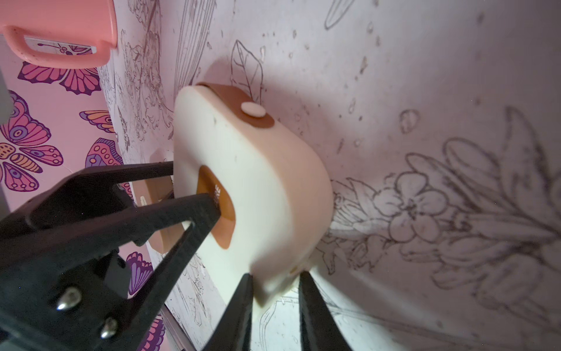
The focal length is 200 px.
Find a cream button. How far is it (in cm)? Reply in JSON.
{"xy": [253, 110], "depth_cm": 9.4}
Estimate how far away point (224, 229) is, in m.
0.112
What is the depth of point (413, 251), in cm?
6.7
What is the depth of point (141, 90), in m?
0.258
